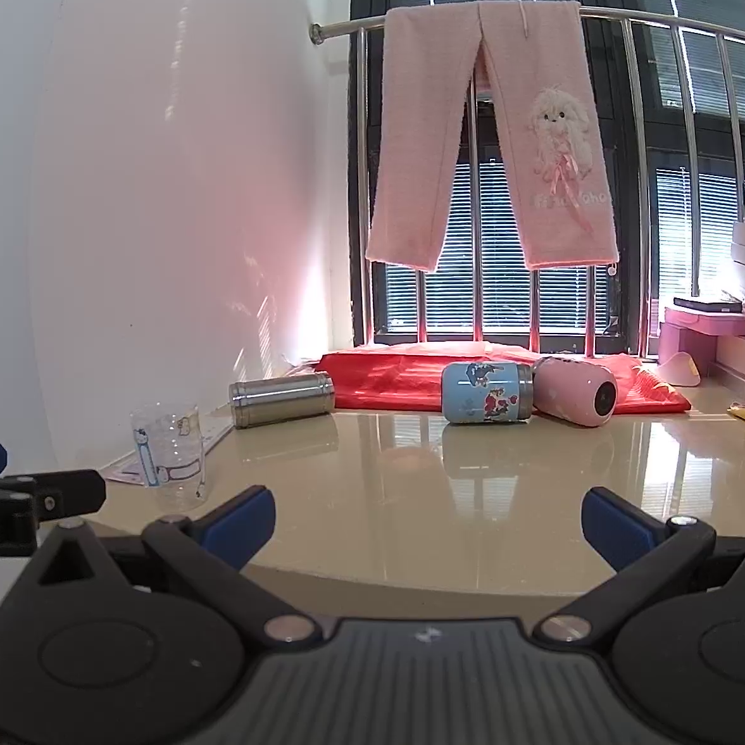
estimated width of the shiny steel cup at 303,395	6.0 cm.
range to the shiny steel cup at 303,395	63.5 cm.
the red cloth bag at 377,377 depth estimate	79.5 cm.
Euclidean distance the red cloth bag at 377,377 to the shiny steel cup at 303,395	18.3 cm.
